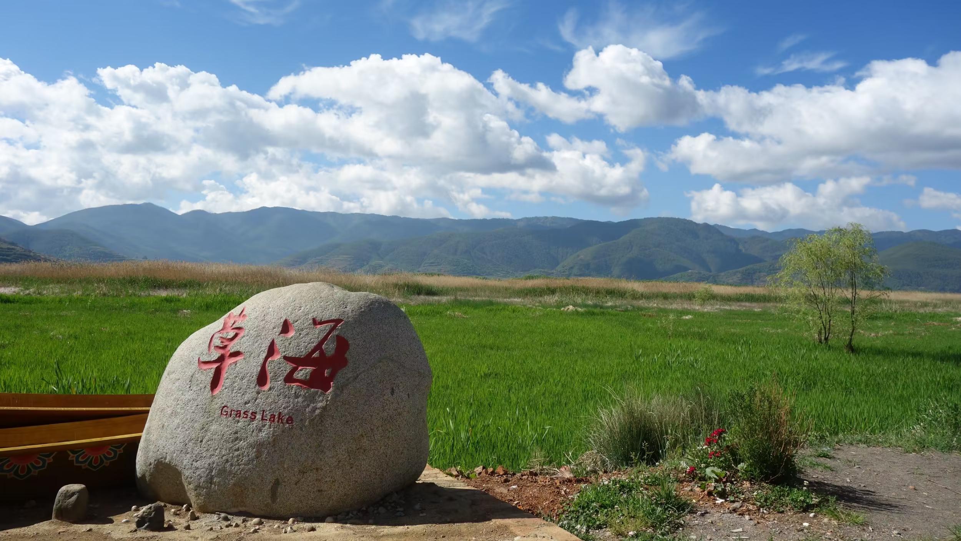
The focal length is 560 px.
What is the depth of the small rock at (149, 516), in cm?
392.8
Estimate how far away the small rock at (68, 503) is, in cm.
403.1
